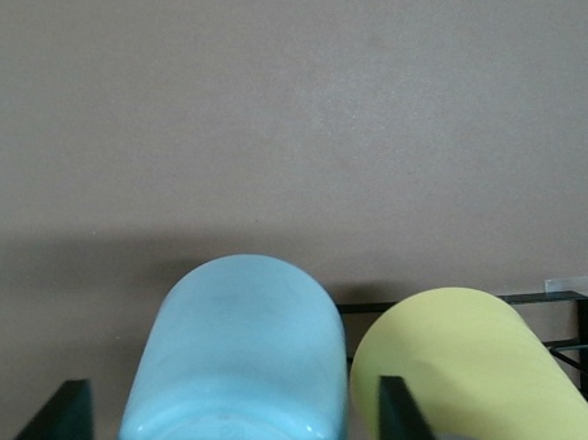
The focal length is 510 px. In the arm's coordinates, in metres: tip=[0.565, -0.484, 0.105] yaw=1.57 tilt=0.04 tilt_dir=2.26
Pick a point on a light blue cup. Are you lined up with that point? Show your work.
Light blue cup: at (234, 421)
Where the gripper would land: (237, 389)
Gap right in the picture ≈ 0.001 m
Gap up in the picture ≈ 0.012 m (measured in the arm's xy plane; from this camera angle, the point appears below the landing spot)
Picture right, in the arm's axes = (cos(yaw), sin(yaw)) = (cos(1.57), sin(1.57)) = (0.001, 1.000)
Picture up, in the arm's axes = (-sin(yaw), cos(yaw)) = (-1.000, 0.001)
Move = gap right * picture right + gap up * picture up = 0.001 * (0.001, 1.000) + 0.012 * (-1.000, 0.001) = (-0.012, 0.001) m
Goal = tip + move = (0.565, -0.484) + (-0.012, 0.001) = (0.553, -0.483) m
Distance to move = sqrt((-0.012)^2 + 0.001^2) = 0.012 m
Lined up (within 0.02 m)? 0.012 < 0.02, so yes
